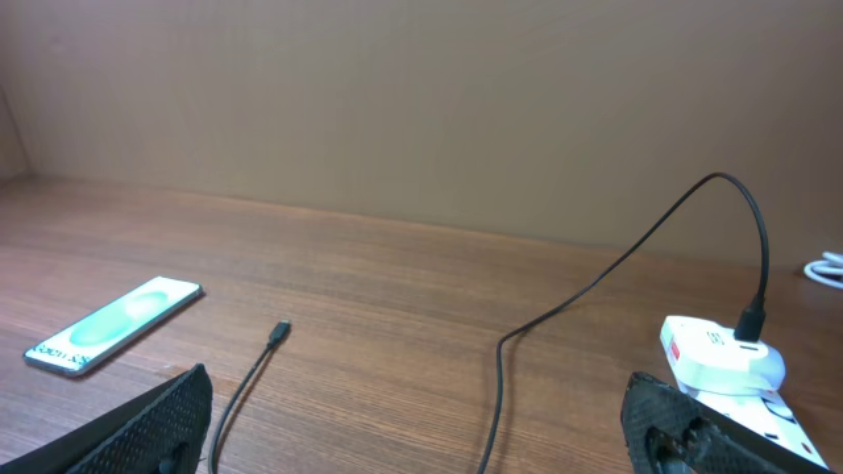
Could you tell me how far to the left or right the phone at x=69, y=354 is from the fingers?
=> About 30.4 cm left.
left shift needed to align gripper with the white adapter at x=725, y=366? Return a boolean.
=> False
If the hand keeps moving straight where it points, how far until the fingertips are level with the phone?
=> I'd say 21.8 cm.
How much approach distance remains between the fingertips and the white adapter at x=725, y=366?
=> Around 16.8 cm forward.
